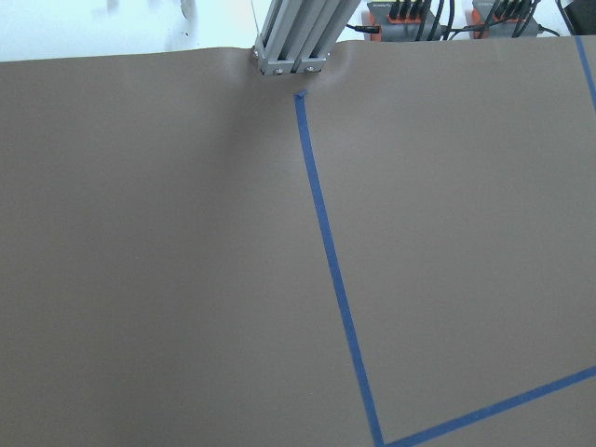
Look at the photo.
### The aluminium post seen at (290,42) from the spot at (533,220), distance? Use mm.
I get 332 mm.

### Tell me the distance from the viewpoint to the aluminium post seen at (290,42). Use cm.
The aluminium post seen at (290,42) sits about 38.3 cm away.

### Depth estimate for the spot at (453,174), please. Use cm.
The depth is 47.1 cm.

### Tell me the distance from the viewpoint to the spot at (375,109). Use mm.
It's about 458 mm away.

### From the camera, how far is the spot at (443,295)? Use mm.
Estimated at 443 mm.

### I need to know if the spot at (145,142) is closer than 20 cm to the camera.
nope

